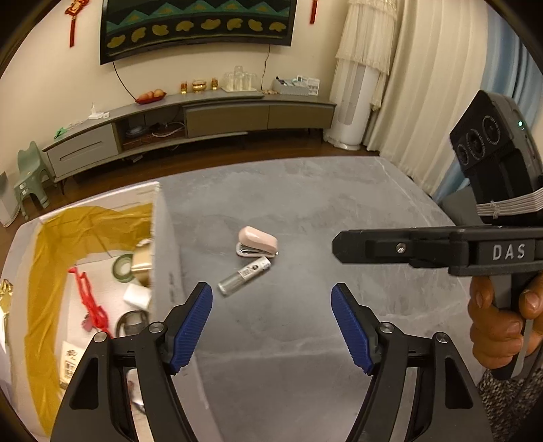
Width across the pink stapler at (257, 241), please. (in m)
0.056 m.
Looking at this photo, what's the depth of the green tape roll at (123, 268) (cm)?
26.4 cm.
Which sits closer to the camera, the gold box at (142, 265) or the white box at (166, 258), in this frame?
The white box.
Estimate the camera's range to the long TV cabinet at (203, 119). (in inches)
45.9 in.
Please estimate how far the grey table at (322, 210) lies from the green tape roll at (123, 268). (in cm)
37.5 cm.
